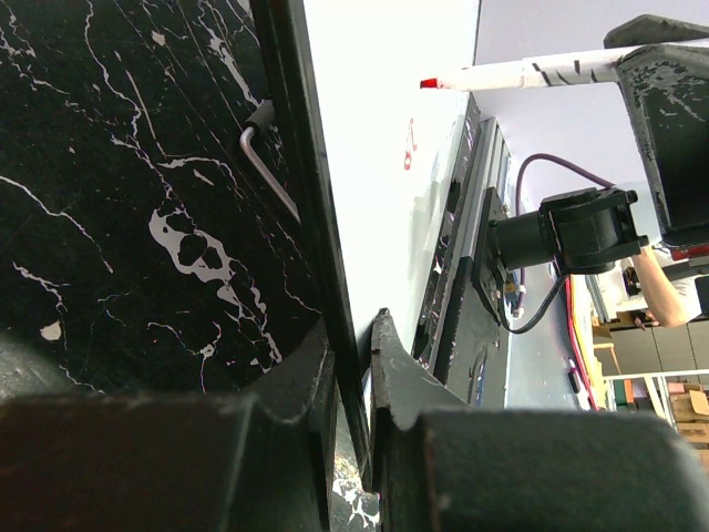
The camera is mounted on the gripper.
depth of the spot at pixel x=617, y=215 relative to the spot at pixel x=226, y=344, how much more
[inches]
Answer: approximately 10.4 inches
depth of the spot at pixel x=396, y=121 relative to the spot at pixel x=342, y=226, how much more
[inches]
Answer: approximately 1.6 inches
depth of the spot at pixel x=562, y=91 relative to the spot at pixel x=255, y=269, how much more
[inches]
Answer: approximately 18.5 inches
